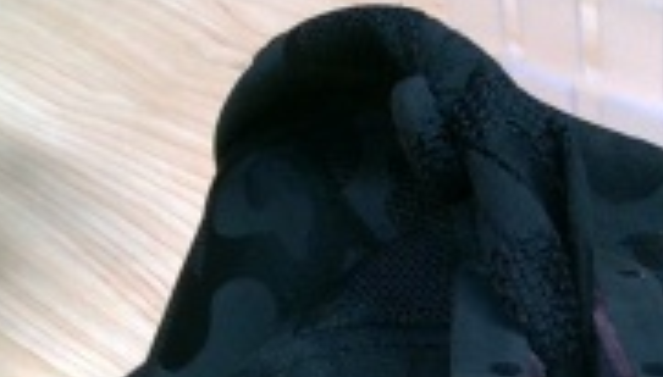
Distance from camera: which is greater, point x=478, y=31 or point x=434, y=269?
point x=478, y=31
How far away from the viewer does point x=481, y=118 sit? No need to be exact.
12 centimetres
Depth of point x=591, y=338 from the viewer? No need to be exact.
8 centimetres
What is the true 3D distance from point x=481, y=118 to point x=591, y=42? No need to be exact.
22 centimetres
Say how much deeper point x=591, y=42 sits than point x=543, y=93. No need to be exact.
5 centimetres
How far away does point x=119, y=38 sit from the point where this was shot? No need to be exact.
48 centimetres
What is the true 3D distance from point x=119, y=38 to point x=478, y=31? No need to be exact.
22 centimetres
